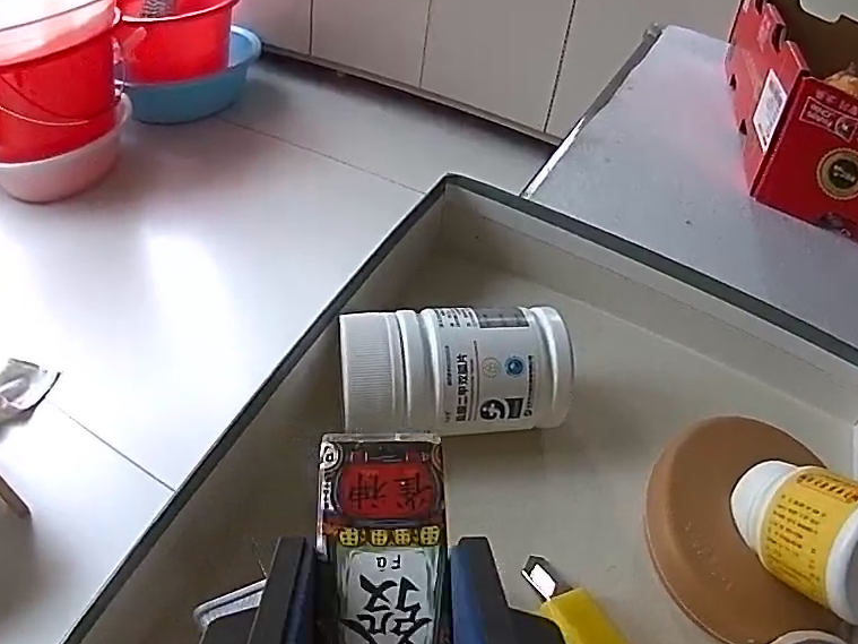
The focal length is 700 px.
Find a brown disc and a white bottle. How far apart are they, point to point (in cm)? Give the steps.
Brown disc: at (713, 575), depth: about 17.8 cm
White bottle: at (450, 371), depth: about 19.6 cm
Gap in the image plane: about 9.6 cm
Depth gap = 19.6 - 17.8 = 1.8 cm
Distance = sqrt(gap in the image plane^2 + depth gap^2) = sqrt(9.6^2 + 1.8^2) = 9.8 cm
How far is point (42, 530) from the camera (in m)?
0.758
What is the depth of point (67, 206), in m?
1.154
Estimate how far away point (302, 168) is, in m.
1.268
